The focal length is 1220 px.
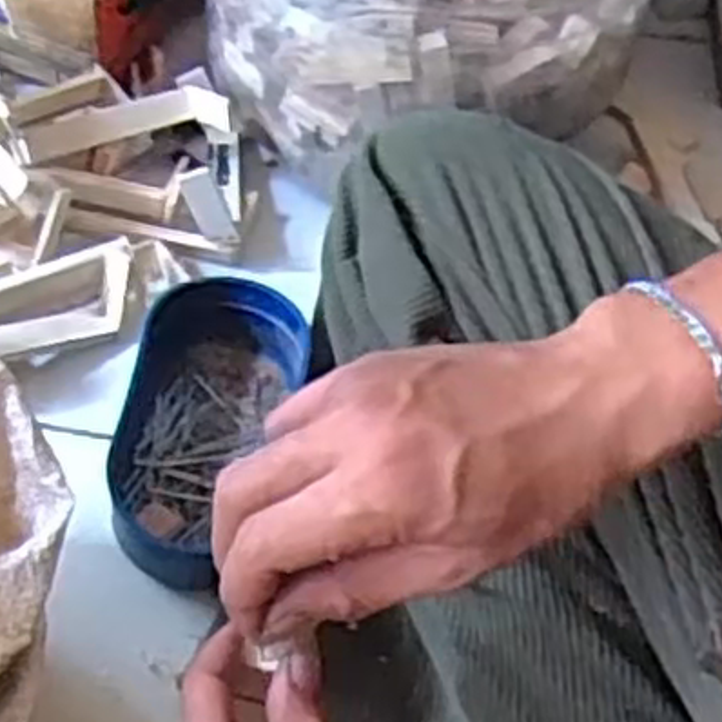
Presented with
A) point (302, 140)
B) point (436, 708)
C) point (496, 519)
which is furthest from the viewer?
point (302, 140)

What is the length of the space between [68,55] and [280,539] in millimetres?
418

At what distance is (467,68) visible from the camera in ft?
2.021

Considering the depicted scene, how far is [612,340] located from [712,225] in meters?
0.337

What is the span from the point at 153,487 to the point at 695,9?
53.8 centimetres

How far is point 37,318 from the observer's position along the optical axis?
1.998ft

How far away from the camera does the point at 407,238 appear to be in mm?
543

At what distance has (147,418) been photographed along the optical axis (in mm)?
601

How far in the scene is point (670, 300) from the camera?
0.412 meters

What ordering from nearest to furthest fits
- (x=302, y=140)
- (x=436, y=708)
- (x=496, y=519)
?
(x=496, y=519) < (x=436, y=708) < (x=302, y=140)

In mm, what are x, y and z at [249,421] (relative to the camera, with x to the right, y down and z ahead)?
(-56, 30, 608)

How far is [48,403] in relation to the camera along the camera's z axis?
0.598 metres

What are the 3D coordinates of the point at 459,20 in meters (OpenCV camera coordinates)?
(0.047, -0.169, 0.612)

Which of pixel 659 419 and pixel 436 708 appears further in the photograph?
pixel 436 708

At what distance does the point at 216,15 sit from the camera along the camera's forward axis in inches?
26.00

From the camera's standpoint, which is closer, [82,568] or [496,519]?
[496,519]

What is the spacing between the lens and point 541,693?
1.565ft

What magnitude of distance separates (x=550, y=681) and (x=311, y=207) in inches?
12.60

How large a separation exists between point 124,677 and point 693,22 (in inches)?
23.68

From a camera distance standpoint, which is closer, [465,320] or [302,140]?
[465,320]

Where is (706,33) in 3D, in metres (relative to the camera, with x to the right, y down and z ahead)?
(0.230, -0.224, 0.870)

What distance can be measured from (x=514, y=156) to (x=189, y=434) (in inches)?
7.93

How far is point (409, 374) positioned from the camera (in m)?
0.401
